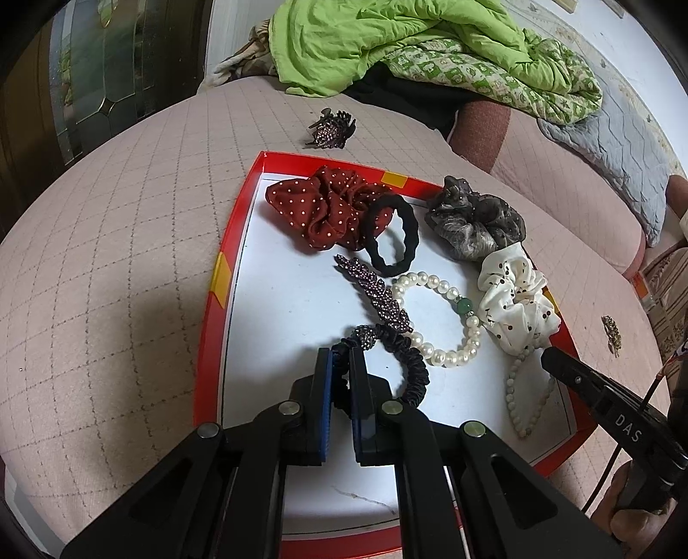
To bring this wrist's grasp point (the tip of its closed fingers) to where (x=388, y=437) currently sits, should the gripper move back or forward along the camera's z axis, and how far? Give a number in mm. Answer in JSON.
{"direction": "back", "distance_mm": 62}

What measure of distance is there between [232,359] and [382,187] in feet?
0.521

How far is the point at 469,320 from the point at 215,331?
0.519ft

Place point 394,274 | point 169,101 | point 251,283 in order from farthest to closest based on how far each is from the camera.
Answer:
point 169,101 > point 394,274 > point 251,283

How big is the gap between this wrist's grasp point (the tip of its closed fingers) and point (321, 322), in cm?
2.5

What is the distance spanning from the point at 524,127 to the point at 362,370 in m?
0.638

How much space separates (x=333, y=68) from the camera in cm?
37.8

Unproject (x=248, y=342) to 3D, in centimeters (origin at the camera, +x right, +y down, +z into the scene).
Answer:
(-4.9, 2.8, 12.9)

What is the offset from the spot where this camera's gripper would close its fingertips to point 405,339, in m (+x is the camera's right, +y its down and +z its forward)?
(0.036, -0.005, 0.014)

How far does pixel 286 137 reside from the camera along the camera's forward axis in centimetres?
29.5

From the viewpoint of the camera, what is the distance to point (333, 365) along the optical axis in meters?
0.113

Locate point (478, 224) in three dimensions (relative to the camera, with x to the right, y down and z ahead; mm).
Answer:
(119, -55, 204)

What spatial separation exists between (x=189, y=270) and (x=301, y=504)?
0.147m

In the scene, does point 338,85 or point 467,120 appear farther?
point 467,120

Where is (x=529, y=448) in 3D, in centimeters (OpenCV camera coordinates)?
(13.2, 11.3, 12.4)

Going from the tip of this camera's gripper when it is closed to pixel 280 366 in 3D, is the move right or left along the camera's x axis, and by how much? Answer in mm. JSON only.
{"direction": "left", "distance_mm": 31}

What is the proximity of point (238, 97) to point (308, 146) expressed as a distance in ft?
0.790

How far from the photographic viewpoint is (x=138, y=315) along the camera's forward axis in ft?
0.395

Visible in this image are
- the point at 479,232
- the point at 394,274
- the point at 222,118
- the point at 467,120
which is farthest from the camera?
the point at 467,120

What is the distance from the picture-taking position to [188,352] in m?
0.119

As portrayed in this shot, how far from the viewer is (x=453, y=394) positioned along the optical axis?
0.137 metres

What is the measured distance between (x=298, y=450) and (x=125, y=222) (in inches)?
8.39

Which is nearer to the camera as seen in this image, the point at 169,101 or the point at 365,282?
the point at 365,282

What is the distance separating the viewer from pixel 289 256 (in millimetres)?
170

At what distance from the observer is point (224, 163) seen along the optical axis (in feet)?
0.759

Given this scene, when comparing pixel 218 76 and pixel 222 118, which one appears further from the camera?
pixel 218 76

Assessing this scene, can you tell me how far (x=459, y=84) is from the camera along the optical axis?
397 mm
